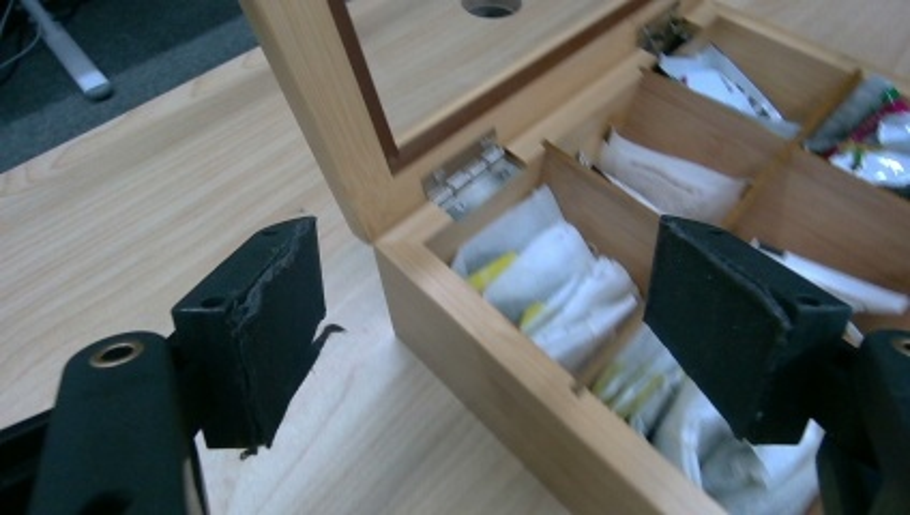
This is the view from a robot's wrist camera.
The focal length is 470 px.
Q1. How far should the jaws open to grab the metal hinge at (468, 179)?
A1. Roughly 1.9 centimetres.

